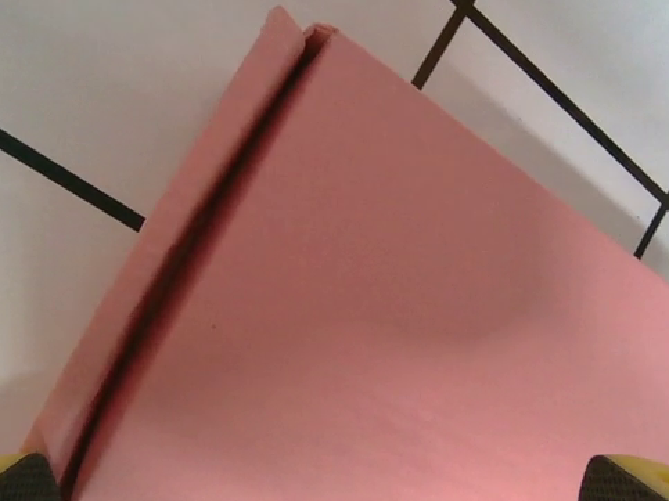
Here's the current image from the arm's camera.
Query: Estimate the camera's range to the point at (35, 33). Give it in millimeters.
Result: 121 mm
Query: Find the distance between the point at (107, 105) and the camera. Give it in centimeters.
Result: 12.7 cm
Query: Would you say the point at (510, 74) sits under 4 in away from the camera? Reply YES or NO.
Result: NO
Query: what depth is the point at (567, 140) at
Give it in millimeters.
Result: 176 mm
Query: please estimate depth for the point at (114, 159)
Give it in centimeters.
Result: 12.8 cm
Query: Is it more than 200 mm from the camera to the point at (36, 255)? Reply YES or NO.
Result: NO
